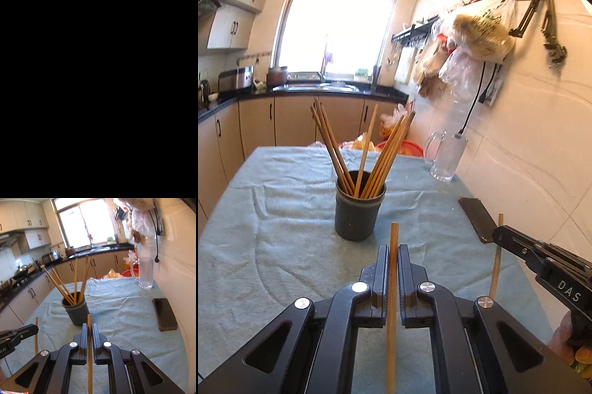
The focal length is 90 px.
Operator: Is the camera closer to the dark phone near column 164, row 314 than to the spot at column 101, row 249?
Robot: Yes.
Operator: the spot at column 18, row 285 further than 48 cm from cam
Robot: Yes.
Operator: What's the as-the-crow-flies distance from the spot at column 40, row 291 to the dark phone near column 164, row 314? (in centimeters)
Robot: 143.9
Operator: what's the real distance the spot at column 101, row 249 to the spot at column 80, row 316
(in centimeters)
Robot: 142.3
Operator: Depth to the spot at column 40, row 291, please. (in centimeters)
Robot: 119.2
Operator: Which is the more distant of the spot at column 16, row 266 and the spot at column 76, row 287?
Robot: spot at column 16, row 266
